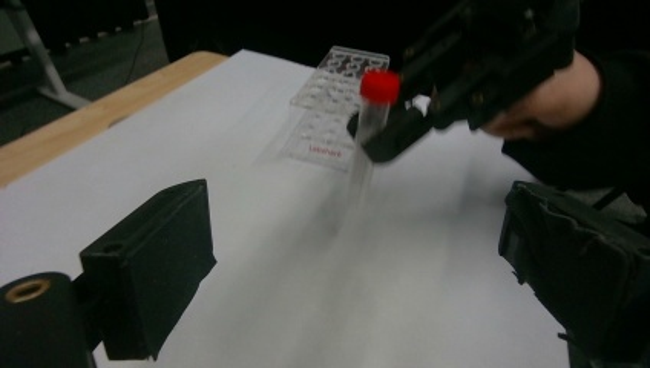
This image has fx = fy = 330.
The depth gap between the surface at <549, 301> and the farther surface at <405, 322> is 17 cm.
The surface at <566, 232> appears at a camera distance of 7 cm.
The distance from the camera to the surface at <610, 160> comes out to 24 cm.
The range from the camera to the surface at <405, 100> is 22 cm.
